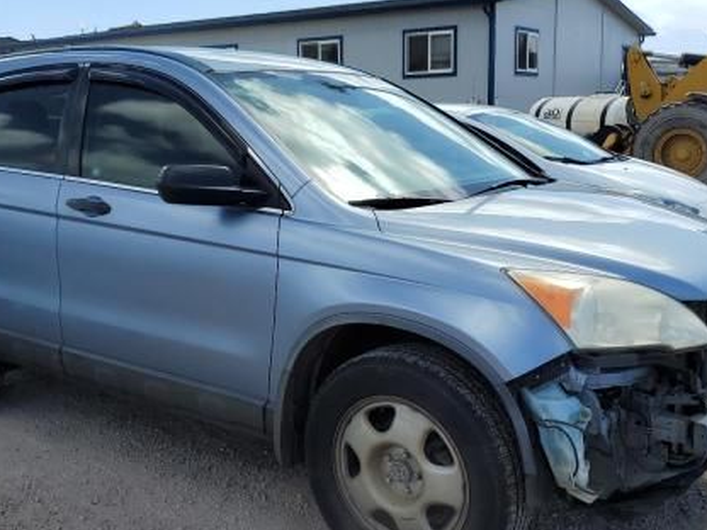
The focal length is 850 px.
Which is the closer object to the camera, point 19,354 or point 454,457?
point 454,457

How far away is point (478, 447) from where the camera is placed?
8.52ft

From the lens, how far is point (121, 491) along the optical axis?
359 cm

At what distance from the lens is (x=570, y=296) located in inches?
102

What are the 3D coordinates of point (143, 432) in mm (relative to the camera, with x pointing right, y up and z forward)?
(-1042, -830, 4184)

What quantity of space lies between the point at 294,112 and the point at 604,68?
2352 centimetres

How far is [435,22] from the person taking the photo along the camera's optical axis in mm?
19846

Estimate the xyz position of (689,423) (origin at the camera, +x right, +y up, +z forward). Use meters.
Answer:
(1.05, -0.50, 2.67)

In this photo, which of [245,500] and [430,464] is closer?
[430,464]

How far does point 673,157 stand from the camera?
527 inches

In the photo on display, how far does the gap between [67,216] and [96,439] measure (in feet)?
3.79

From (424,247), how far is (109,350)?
156cm

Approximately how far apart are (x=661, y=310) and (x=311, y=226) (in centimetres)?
118

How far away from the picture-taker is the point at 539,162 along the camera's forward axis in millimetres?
6908

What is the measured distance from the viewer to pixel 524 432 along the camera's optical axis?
8.41 ft

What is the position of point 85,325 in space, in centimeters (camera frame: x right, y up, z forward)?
(-116, -26, 364)

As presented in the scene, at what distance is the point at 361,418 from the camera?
113 inches

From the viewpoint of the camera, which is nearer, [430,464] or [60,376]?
[430,464]

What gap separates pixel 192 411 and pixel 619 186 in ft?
14.6

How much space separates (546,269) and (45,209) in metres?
2.30

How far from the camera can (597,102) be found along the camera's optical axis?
1614 cm
